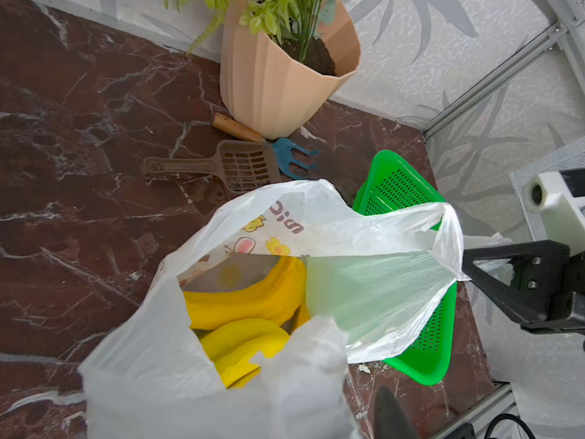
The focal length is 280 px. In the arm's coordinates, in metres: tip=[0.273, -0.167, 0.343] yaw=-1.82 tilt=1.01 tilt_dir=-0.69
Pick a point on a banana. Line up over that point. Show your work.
Banana: pixel (269, 300)
Where the gripper would land: (332, 400)
Error right in the image: about 0.082 m (measured parallel to the ground, though from here the point appears left of the landing spot)
Error up in the image: about 0.092 m
Image right, in the arm's axes = (cos(yaw), sin(yaw)) = (cos(-1.82), sin(-1.82)) = (-0.247, -0.969)
Image up, in the arm's axes = (-sin(yaw), cos(yaw)) = (0.969, -0.247)
Move = error right * image right + error up * image up = 0.082 * (-0.247, -0.969) + 0.092 * (0.969, -0.247) = (0.069, -0.102) m
Goal = tip + move = (0.273, -0.167) + (0.069, -0.102) = (0.342, -0.269) m
Distance to move = sqrt(0.069^2 + (-0.102)^2) = 0.123 m
Lined up to begin with (within 0.02 m)? 0.123 >= 0.02, so no
